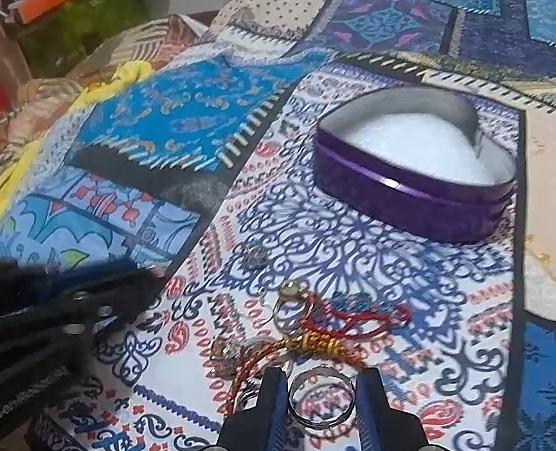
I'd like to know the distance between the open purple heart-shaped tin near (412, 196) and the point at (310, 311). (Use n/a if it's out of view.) Approx. 6.7cm.
